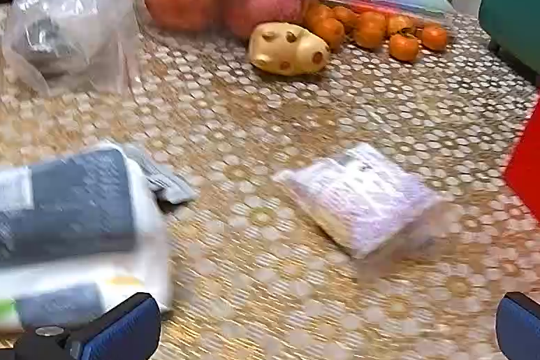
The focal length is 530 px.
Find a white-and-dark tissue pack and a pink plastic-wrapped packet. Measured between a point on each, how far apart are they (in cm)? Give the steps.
White-and-dark tissue pack: at (56, 226), depth ≈ 21.3 cm
Pink plastic-wrapped packet: at (361, 196), depth ≈ 30.7 cm
Difference across the image ≈ 14.3 cm
Depth difference = 30.7 - 21.3 = 9.4 cm
Distance = √(difference across the image² + depth difference²) = √(14.3² + 9.4²) = 17.1 cm
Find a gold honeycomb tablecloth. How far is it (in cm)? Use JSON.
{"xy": [265, 111], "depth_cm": 43.3}
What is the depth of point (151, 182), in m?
0.322
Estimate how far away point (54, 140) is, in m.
0.346
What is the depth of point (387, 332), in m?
0.283
